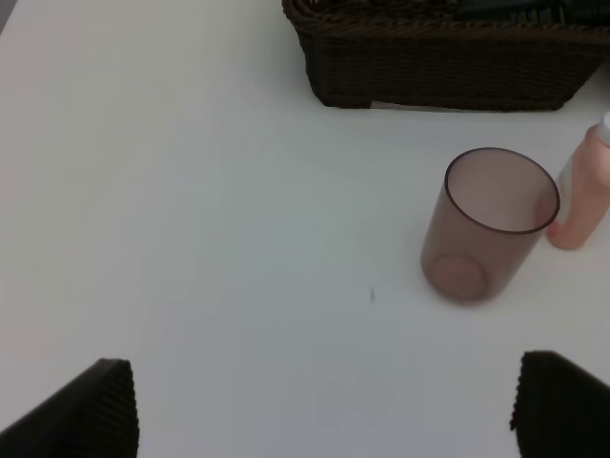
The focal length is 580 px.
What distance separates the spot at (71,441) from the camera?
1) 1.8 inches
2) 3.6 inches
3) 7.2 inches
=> 2
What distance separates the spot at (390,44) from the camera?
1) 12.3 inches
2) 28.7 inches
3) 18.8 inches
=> 3
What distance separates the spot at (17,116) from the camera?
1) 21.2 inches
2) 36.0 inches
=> 1
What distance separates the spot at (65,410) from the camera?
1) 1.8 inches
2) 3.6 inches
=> 2
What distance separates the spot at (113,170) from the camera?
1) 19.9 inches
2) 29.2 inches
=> 1
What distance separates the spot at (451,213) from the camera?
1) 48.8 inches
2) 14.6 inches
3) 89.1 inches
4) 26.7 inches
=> 2
